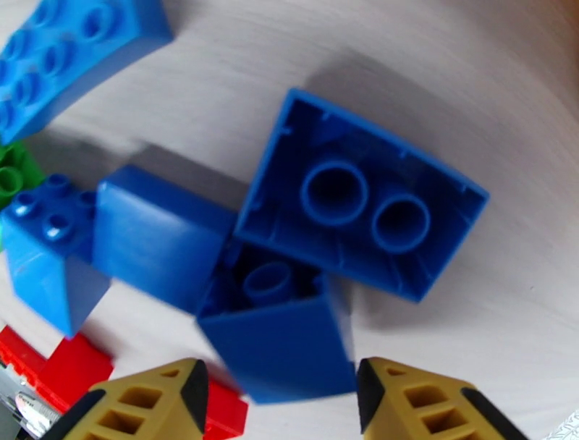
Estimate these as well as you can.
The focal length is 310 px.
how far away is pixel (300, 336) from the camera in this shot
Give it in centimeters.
6.0 centimetres
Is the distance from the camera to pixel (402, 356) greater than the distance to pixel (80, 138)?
yes
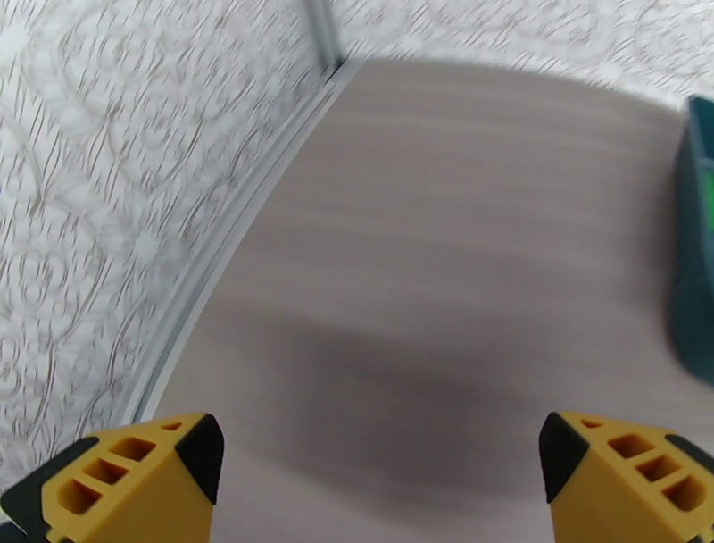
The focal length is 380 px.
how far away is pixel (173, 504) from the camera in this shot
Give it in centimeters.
6.3 centimetres
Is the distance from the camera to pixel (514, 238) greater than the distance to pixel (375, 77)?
no
